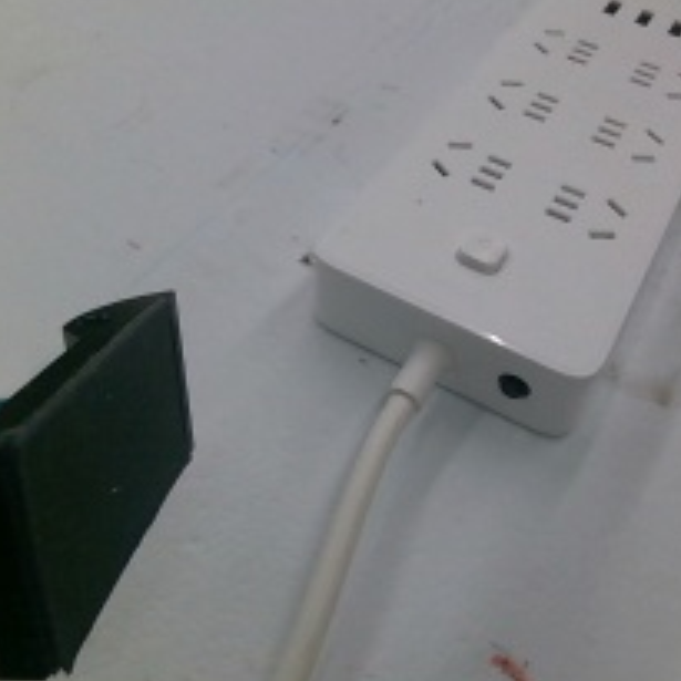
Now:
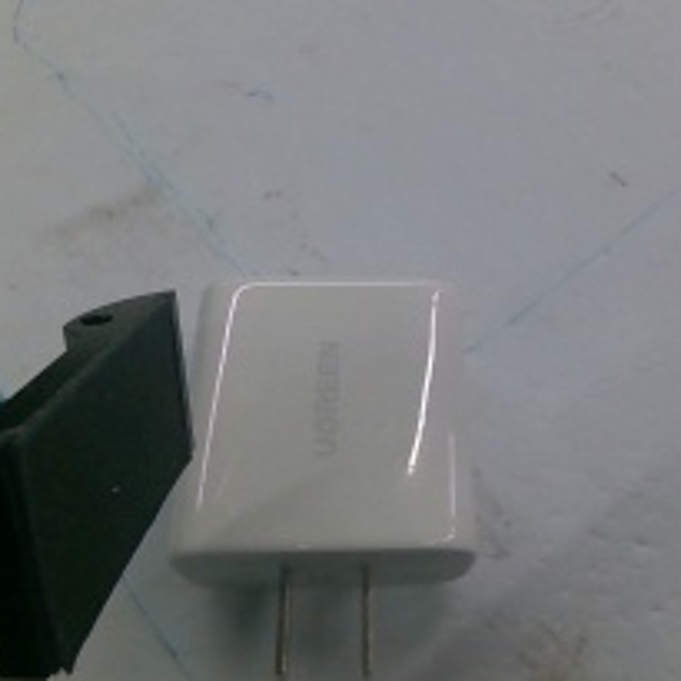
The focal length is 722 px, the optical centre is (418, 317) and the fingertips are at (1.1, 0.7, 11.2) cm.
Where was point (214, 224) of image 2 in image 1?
out of view
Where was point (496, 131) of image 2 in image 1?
[34, 230]
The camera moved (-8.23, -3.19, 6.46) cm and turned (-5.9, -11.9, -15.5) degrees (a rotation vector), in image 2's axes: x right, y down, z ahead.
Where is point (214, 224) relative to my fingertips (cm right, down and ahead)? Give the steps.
Match in image 1: out of view, so can't triangulate
Estimated depth: about 16.4 cm
Right of the camera = (x - centre x) * depth / focal length = (214 - 418) * 16.4 / 722 = -4.6 cm
Down from the camera = (y - centre y) * depth / focal length = (224 - 317) * 16.4 / 722 = -2.1 cm
Offset = (right, down, depth) - fingertips = (-4.6, -2.1, 16.4) - (1.1, 0.7, 11.2) = (-5.7, -2.8, 5.2) cm
Would the fingertips close on that exact spot? no
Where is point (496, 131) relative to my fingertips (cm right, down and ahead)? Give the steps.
Match in image 1: (34, 230)
Lens distortion: small
Corrected for the turn = (34, 230) rotated by (5.9, 11.9, 15.5) degrees = (245, 89)
Disparity in x = 245 - 496 = -251 px
Pixels from centre = 245 - 418 = -173 px
Depth = (focal length * move right - pixels from centre * move ahead) / disparity = (722 * (-8.23) - (-173) * 6.46) / (-251) = (-5942.06 - (-1117.58)) / (-251) = -4824.48 / (-251) = 19.2 cm
Right of the camera = (x - centre x) * depth / focal length = (496 - 418) * 19.2 / 722 = 2.1 cm
Down from the camera = (y - centre y) * depth / focal length = (131 - 317) * 19.2 / 722 = -4.9 cm
Offset = (right, down, depth) - fingertips = (2.1, -4.9, 19.2) - (1.1, 0.7, 11.2) = (1.0, -5.6, 8.0) cm
Would the fingertips close on that exact spot? no
